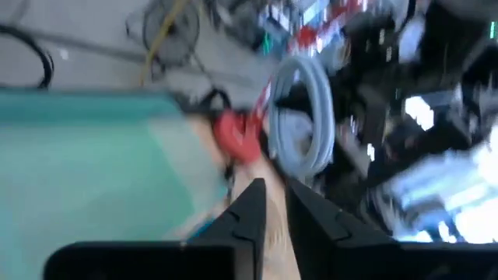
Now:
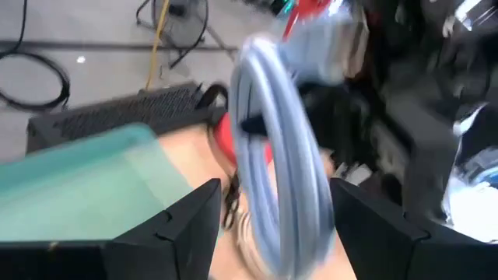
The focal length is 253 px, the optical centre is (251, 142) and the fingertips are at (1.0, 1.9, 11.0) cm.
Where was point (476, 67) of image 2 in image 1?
[409, 77]
